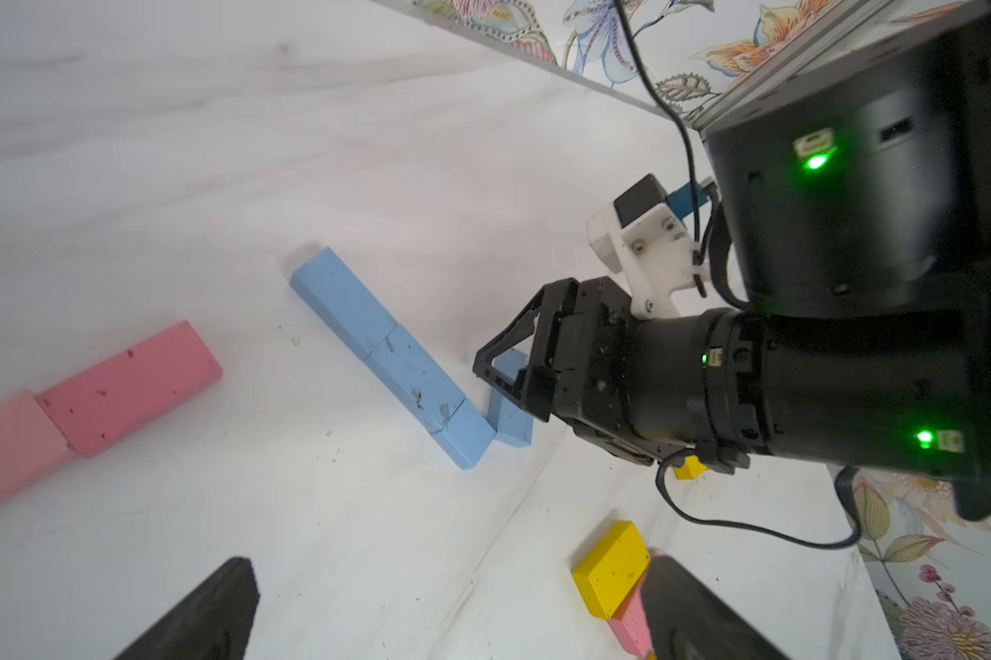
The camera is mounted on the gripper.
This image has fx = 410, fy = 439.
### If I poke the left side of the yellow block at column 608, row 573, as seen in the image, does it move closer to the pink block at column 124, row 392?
no

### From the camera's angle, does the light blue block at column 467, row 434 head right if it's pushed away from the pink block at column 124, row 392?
yes

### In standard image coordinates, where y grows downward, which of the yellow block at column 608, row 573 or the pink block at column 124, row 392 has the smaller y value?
the pink block

